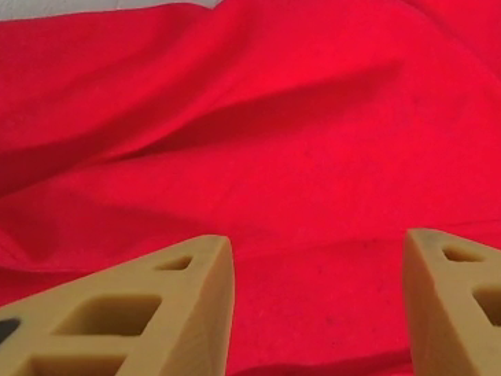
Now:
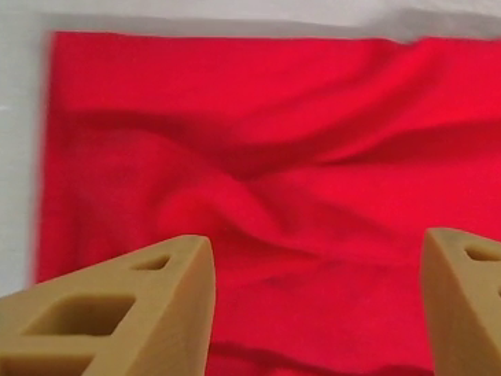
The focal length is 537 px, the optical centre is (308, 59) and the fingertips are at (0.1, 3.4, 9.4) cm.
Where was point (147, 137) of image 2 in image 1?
out of view
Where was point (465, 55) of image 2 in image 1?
[293, 10]
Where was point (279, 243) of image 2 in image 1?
[28, 269]
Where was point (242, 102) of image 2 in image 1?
out of view
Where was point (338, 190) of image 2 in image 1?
[129, 188]
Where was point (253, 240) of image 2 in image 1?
out of view
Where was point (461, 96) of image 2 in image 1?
[290, 58]
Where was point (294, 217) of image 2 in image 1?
[54, 234]
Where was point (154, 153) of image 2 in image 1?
out of view
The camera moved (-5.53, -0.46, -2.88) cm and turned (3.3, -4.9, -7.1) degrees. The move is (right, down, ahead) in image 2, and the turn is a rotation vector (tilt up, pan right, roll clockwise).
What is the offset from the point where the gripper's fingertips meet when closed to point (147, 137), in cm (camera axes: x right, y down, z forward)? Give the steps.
Match in image 1: out of view, so can't triangulate
Depth ≈ 16.5 cm
Right of the camera = (x - centre x) * depth / focal length = (147 - 308) * 16.5 / 537 = -4.9 cm
Down from the camera = (y - centre y) * depth / focal length = (137 - 59) * 16.5 / 537 = 2.4 cm
Offset = (right, down, depth) - fingertips = (-4.9, 2.4, 16.5) - (0.1, 3.4, 9.4) = (-5.0, -1.0, 7.1) cm
Would the fingertips close on that exact spot? no
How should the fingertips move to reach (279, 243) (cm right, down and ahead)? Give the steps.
Match in image 1: (28, 269)
Lens distortion: small
Without the rotation = (28, 269) rotated by (-3.3, 4.9, 7.1) degrees = (54, 263)
Shift in x = 54 - 279 = -225 px
Pixels from centre = 54 - 308 = -254 px
Depth = (focal length * move right - pixels from centre * move ahead) / shift = (537 * (-5.53) - (-254) * (-2.88)) / (-225) = (-2969.61 - 731.52) / (-225) = -3701.13 / (-225) = 16.4 cm
Right of the camera = (x - centre x) * depth / focal length = (279 - 308) * 16.4 / 537 = -0.9 cm
Down from the camera = (y - centre y) * depth / focal length = (243 - 59) * 16.4 / 537 = 5.6 cm
Offset = (right, down, depth) - fingertips = (-0.9, 5.6, 16.4) - (0.1, 3.4, 9.4) = (-1.0, 2.2, 7.0) cm
Would the fingertips close on that exact spot? no
